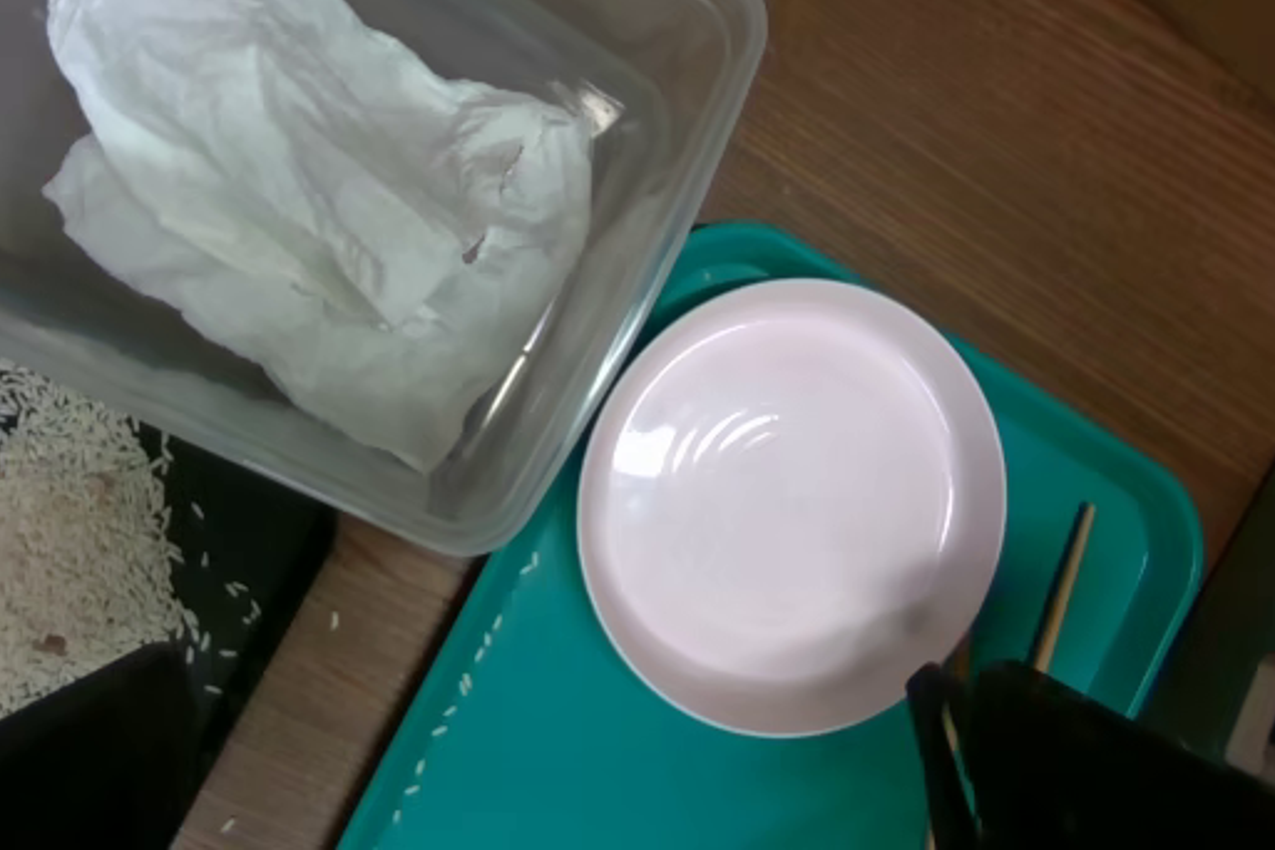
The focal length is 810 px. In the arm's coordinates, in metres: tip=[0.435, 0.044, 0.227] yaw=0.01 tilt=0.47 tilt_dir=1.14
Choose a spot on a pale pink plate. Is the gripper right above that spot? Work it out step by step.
Pale pink plate: pixel (794, 510)
Going straight down, the gripper lands at: (477, 509)
Error right in the image: about 0.143 m
Error up in the image: about -0.017 m
Image right, in the arm's axes = (cos(yaw), sin(yaw)) = (cos(0.01), sin(0.01)) = (1.000, 0.010)
Image up, in the arm's axes = (-sin(yaw), cos(yaw)) = (-0.010, 1.000)
Move = error right * image right + error up * image up = 0.143 * (1.000, 0.010) + (-0.017) * (-0.010, 1.000) = (0.143, -0.016) m
New position = tip + move = (0.435, 0.044) + (0.143, -0.016) = (0.578, 0.028) m
Length of the move = sqrt(0.143^2 + (-0.016)^2) = 0.144 m
Lined up (within 0.02 m)? 0.144 >= 0.02, so no
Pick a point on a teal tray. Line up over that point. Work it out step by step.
Teal tray: pixel (545, 759)
Going straight down, the gripper lands at: (477, 509)
Error right in the image: about 0.037 m
Error up in the image: about -0.120 m
Image right, in the arm's axes = (cos(yaw), sin(yaw)) = (cos(0.01), sin(0.01)) = (1.000, 0.010)
Image up, in the arm's axes = (-sin(yaw), cos(yaw)) = (-0.010, 1.000)
Move = error right * image right + error up * image up = 0.037 * (1.000, 0.010) + (-0.120) * (-0.010, 1.000) = (0.038, -0.120) m
New position = tip + move = (0.435, 0.044) + (0.038, -0.120) = (0.473, -0.076) m
Length of the move = sqrt(0.038^2 + (-0.120)^2) = 0.126 m
Lined up before moving (within 0.02 m)? 0.126 >= 0.02, so no
